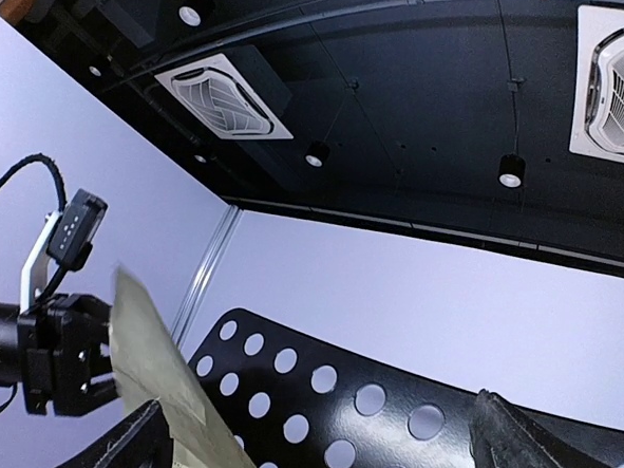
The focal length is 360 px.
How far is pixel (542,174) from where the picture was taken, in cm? Pixel (542,174) sits about 294.0 cm away.
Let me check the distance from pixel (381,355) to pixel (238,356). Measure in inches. About 13.4 in.
